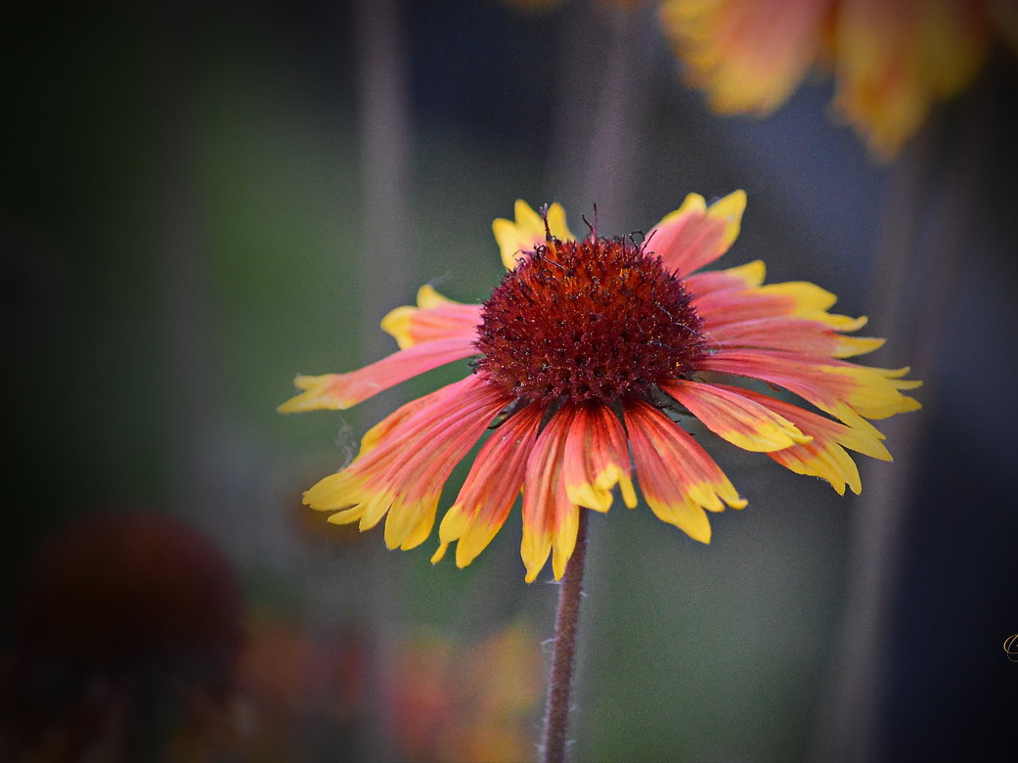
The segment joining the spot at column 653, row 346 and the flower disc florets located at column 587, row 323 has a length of 7 mm.
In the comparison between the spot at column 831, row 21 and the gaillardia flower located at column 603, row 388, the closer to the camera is the gaillardia flower located at column 603, row 388.
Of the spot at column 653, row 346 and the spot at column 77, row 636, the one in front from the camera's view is the spot at column 653, row 346.
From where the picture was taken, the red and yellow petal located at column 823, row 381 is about 109 mm away.
